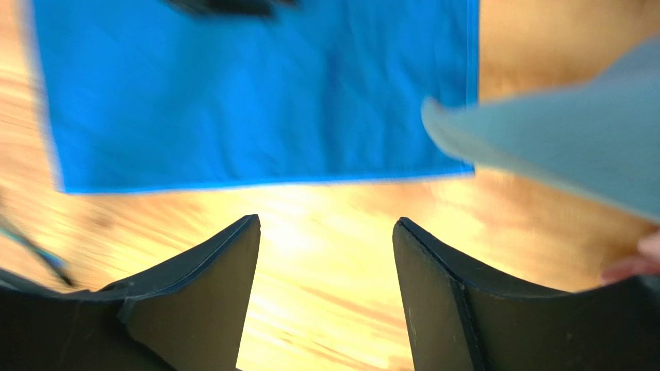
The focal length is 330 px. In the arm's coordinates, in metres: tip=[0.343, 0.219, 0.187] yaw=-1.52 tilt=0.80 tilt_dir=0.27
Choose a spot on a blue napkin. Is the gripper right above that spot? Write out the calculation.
Blue napkin: pixel (225, 101)
Spot straight below the gripper: (365, 183)
Gap right in the image: about -0.138 m
Gap up in the image: about 0.080 m
Image right, in the arm's axes = (cos(yaw), sin(yaw)) = (cos(-1.52), sin(-1.52)) = (0.051, -0.999)
Image up, in the arm's axes = (-sin(yaw), cos(yaw)) = (0.999, 0.051)
Move = gap right * image right + gap up * image up = -0.138 * (0.051, -0.999) + 0.080 * (0.999, 0.051) = (0.073, 0.142) m
Goal = tip + move = (0.343, 0.219) + (0.073, 0.142) = (0.416, 0.361) m
Distance to move = sqrt(0.073^2 + 0.142^2) = 0.160 m
Lined up (within 0.02 m)? 0.160 >= 0.02, so no
